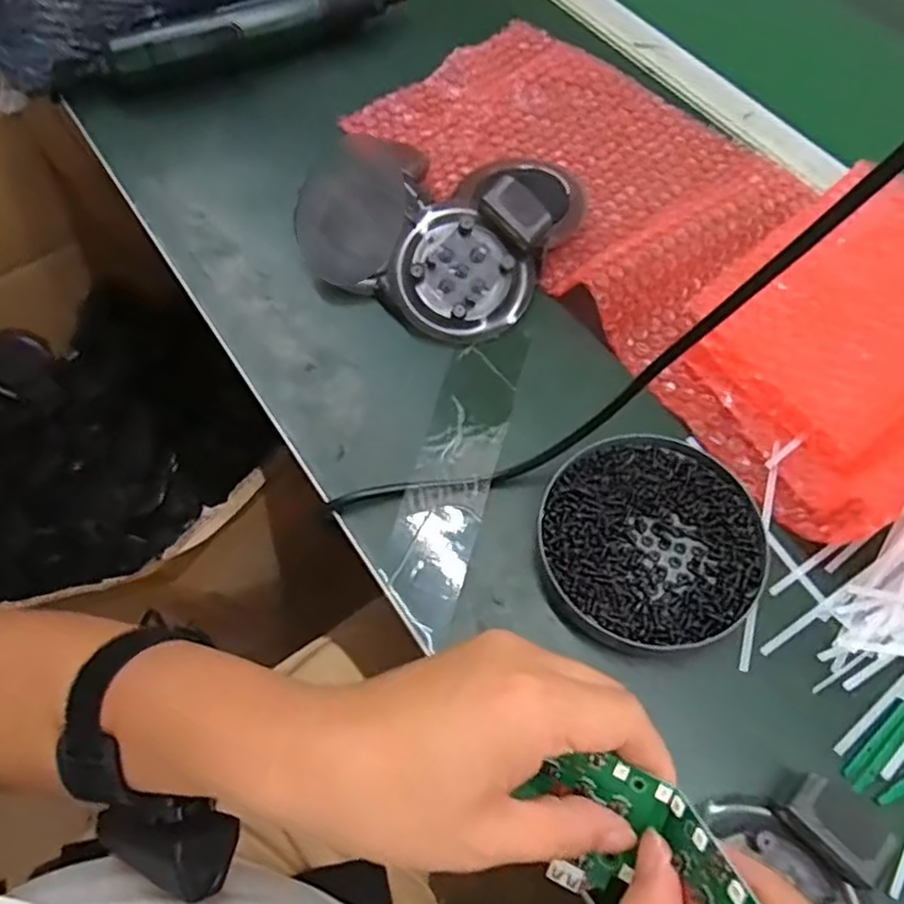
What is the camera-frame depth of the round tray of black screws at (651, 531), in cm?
36.0
